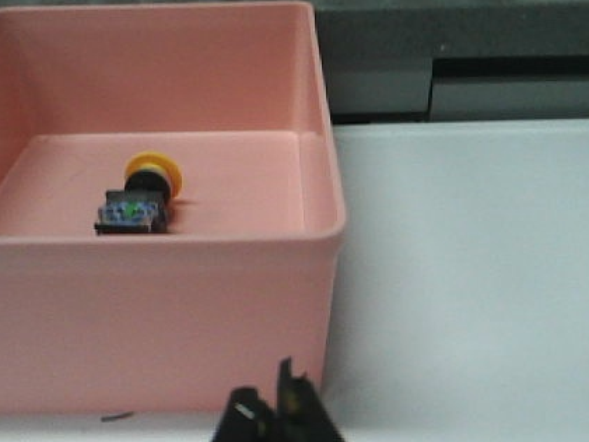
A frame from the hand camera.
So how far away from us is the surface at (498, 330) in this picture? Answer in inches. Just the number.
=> 14.6
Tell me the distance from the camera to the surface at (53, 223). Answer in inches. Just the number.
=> 18.0
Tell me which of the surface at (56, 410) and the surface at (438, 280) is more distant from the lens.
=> surface at (438, 280)
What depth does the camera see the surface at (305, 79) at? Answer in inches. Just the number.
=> 19.7
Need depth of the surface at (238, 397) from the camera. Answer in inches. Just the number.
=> 4.2
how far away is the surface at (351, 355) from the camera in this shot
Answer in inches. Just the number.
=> 13.9
